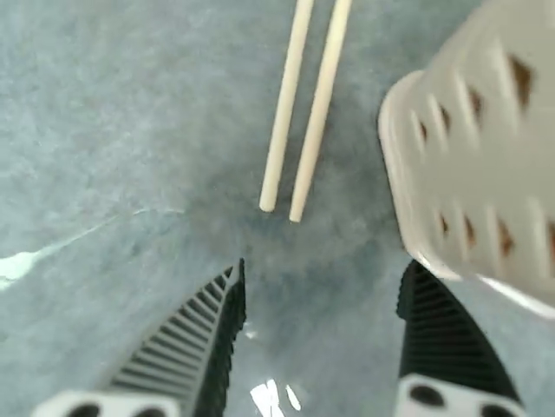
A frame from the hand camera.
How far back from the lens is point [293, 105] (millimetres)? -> around 146 millimetres
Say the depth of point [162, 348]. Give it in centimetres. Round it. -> around 9 centimetres
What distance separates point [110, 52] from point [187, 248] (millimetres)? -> around 80 millimetres
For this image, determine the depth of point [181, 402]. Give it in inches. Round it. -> around 3 inches
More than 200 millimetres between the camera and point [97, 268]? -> no
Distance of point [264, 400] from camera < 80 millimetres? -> no
